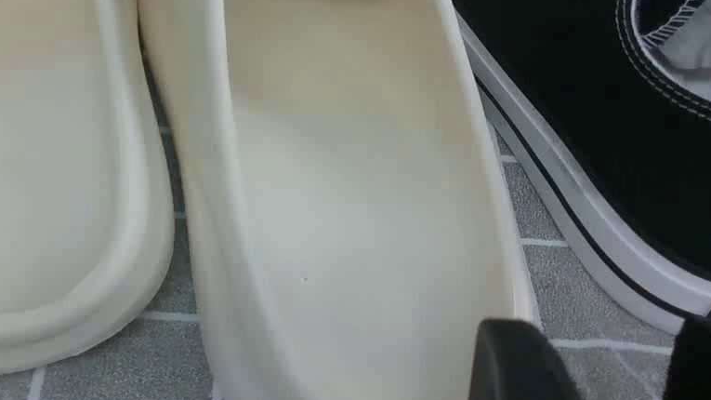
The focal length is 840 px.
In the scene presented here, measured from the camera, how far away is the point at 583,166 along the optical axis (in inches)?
10.81

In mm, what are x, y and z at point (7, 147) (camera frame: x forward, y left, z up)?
(246, 105, 16)

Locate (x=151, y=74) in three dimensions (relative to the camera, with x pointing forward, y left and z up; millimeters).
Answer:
(296, 73, 45)

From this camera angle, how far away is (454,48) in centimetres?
26.1

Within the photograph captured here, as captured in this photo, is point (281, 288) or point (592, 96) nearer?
point (281, 288)

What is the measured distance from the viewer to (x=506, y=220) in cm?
24.0

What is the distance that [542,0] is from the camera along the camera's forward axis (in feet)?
0.95

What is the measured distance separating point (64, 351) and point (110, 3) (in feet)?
0.37

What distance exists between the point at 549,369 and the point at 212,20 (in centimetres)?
16.9

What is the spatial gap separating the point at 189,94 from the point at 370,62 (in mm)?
74

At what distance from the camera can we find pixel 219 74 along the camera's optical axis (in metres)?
0.24

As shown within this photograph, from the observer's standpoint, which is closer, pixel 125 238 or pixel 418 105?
pixel 125 238

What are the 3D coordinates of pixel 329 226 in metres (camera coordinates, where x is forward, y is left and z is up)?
(0.248, 0.008, -0.008)

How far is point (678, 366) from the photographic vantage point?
11.6 centimetres

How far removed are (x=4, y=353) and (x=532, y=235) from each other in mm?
169

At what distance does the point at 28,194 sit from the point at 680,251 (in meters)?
0.19

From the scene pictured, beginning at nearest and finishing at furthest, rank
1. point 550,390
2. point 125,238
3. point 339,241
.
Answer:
point 550,390 < point 125,238 < point 339,241

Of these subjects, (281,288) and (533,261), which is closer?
(281,288)

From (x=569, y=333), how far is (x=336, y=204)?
0.08 m

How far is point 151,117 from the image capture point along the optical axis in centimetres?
25.3

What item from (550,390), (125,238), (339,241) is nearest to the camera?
(550,390)

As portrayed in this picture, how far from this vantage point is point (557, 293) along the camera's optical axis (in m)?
0.27

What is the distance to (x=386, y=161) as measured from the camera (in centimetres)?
27.1
